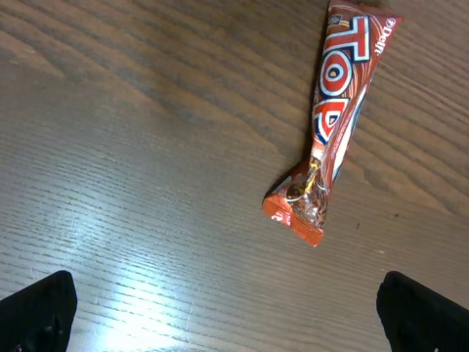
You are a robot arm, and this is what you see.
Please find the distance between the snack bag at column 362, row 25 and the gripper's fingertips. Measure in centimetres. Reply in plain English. I'd put it at 20.4 cm.
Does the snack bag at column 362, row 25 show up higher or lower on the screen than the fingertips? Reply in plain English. The snack bag at column 362, row 25 is higher in the photo.
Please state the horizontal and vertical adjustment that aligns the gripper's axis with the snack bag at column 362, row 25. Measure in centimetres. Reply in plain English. Shift 9.2 cm right and 7.0 cm up.
